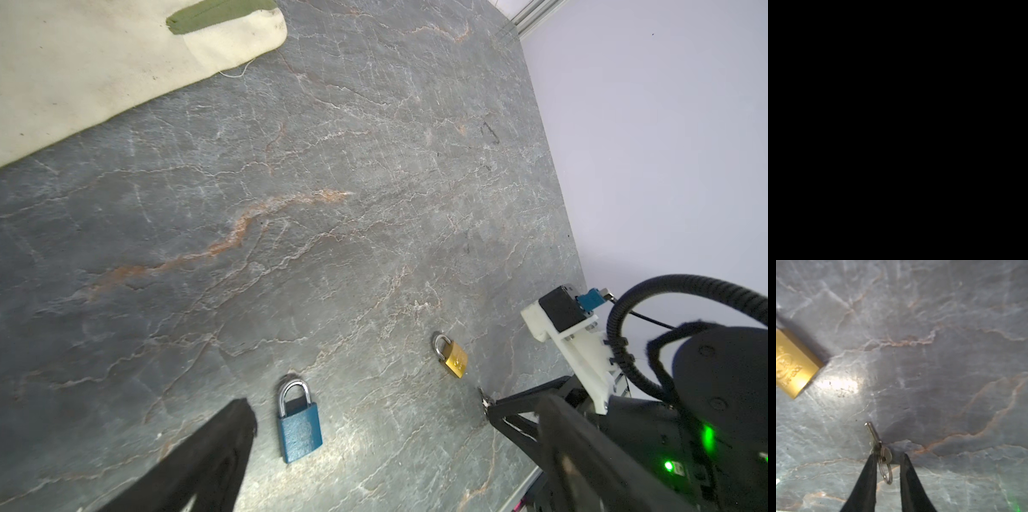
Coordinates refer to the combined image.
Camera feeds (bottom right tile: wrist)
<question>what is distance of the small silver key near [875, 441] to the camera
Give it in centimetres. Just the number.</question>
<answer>9.3</answer>
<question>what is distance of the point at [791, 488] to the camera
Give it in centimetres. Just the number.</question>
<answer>11.7</answer>
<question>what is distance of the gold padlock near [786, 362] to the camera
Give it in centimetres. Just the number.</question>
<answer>6.1</answer>
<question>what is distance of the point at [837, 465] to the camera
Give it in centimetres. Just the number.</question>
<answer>10.4</answer>
